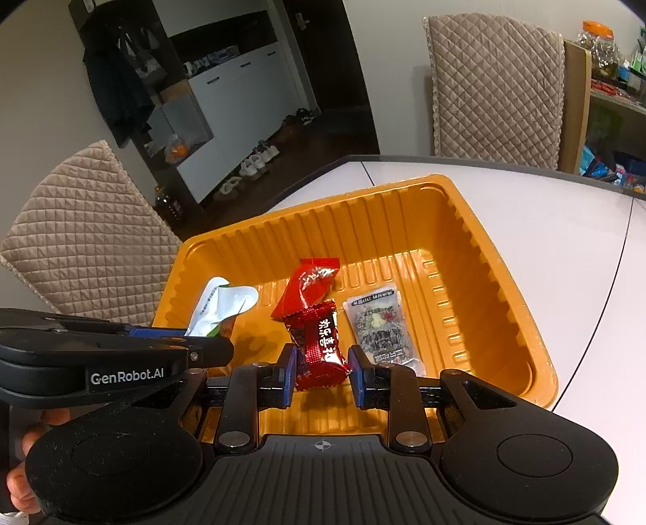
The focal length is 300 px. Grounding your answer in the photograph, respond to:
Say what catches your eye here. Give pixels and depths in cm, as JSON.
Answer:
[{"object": "red candy", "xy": [318, 343], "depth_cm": 14.4}]

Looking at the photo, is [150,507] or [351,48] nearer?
[150,507]

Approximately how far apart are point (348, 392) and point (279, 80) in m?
2.88

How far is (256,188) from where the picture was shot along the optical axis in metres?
2.04

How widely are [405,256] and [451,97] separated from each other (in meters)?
0.78

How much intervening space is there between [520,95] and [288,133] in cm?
217.1

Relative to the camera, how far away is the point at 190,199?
1964mm

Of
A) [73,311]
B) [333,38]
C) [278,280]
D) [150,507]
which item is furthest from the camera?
[333,38]

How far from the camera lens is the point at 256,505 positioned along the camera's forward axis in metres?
0.04

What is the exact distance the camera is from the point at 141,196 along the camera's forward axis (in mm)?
730

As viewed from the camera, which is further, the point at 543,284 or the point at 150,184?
the point at 150,184

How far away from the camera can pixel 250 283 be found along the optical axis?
0.31m

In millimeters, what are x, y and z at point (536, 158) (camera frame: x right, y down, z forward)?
(690, -386, 732)

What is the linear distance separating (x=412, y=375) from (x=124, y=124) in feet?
7.53

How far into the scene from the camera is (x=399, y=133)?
1193 mm

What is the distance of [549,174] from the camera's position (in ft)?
1.02

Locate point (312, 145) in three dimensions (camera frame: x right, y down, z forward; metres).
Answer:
(-0.074, -1.068, 2.262)

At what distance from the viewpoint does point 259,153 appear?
2.25 m
